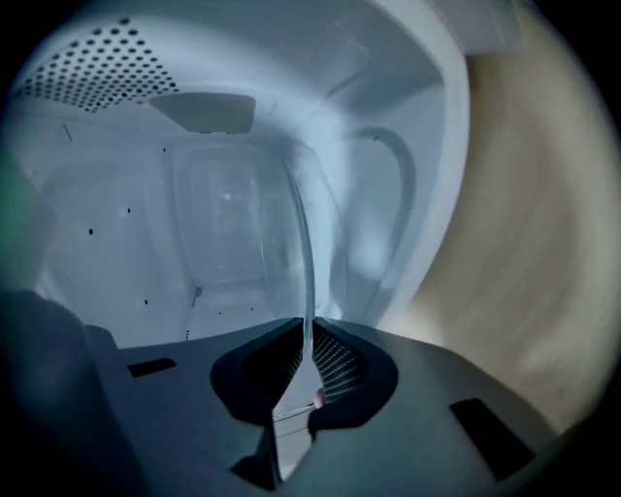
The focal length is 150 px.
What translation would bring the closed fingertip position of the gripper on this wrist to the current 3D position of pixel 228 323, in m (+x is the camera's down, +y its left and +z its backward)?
(0.086, 0.138, -0.122)

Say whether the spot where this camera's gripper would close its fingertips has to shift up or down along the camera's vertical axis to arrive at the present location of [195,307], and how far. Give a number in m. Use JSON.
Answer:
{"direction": "down", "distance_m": 0.062}

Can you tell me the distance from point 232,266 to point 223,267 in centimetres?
1.9

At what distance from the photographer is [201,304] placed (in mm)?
239

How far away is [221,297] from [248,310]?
6.6cm

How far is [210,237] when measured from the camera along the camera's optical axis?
249mm

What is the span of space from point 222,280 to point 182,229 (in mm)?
135

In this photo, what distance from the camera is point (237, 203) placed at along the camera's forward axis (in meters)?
0.25

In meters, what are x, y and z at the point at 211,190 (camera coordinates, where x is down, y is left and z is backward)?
(-0.097, 0.168, -0.217)

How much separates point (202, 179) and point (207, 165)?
0.02 metres

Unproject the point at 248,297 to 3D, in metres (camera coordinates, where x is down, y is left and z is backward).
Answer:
(0.107, 0.126, -0.288)

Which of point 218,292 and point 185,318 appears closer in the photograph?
point 185,318

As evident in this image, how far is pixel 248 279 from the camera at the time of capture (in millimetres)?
318

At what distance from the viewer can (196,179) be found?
0.20m

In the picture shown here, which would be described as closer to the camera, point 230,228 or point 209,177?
point 209,177

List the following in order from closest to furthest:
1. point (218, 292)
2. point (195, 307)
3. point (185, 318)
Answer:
point (185, 318), point (195, 307), point (218, 292)

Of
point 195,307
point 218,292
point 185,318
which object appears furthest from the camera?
point 218,292

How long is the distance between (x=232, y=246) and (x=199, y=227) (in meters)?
0.07

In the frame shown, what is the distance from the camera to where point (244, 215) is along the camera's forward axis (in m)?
0.26

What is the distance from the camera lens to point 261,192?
0.24m

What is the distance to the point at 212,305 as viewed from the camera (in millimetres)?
249

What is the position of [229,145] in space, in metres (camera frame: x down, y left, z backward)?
(-0.159, 0.124, -0.186)

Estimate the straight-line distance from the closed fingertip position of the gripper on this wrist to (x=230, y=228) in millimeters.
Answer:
229

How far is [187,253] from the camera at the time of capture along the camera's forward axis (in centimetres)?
23.6

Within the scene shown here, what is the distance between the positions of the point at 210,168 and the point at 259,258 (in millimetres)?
200

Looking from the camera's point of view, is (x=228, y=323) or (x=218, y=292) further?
(x=218, y=292)
